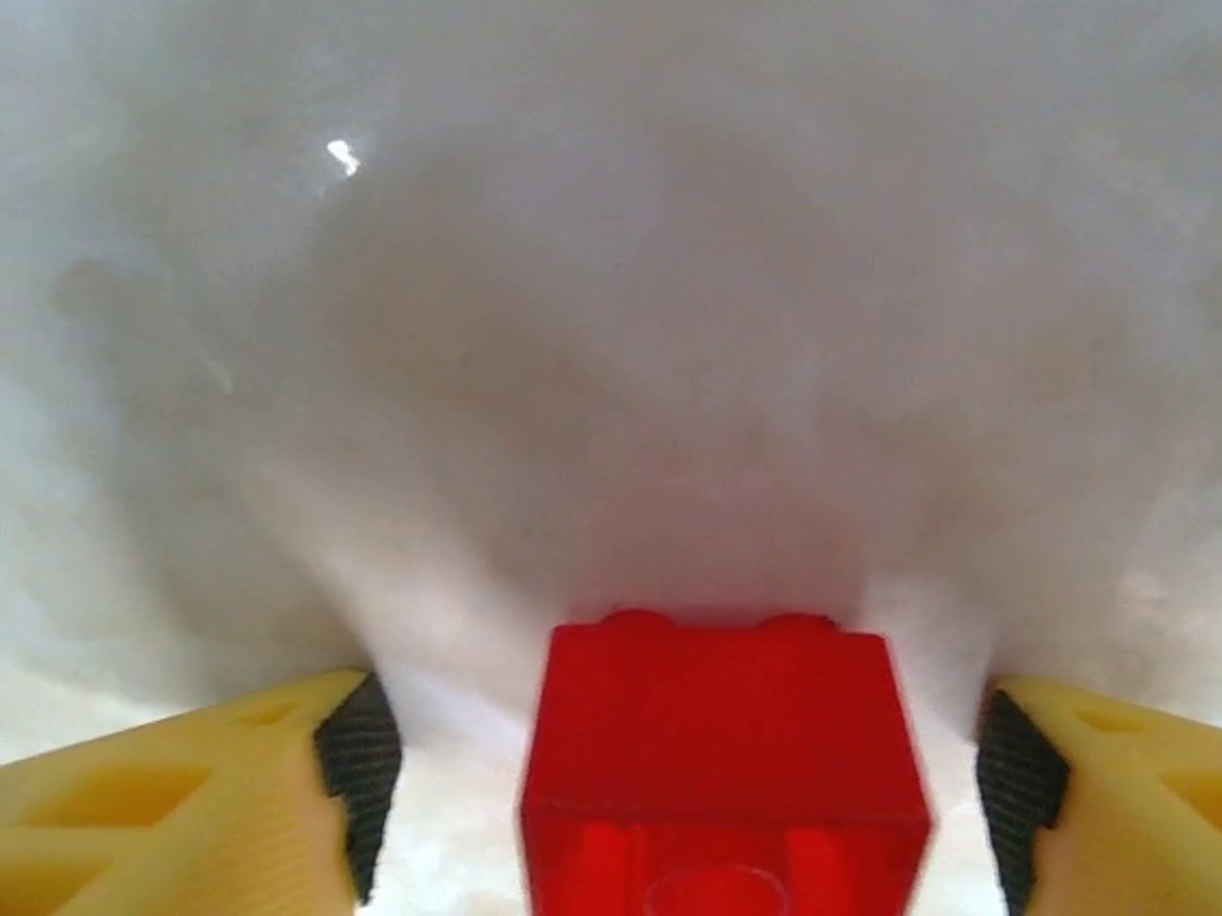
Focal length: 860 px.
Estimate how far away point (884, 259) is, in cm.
6.6
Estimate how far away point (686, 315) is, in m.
0.07
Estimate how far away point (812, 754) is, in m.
0.07
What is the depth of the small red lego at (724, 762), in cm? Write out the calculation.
True span ≈ 3.2 cm
Edge pixels: (528, 762), (919, 762)
Span in the image = 919 - 528 = 391 px
Depth = focal length * true span / span in the image = 860 * 3.2 / 391 = 7.0 cm
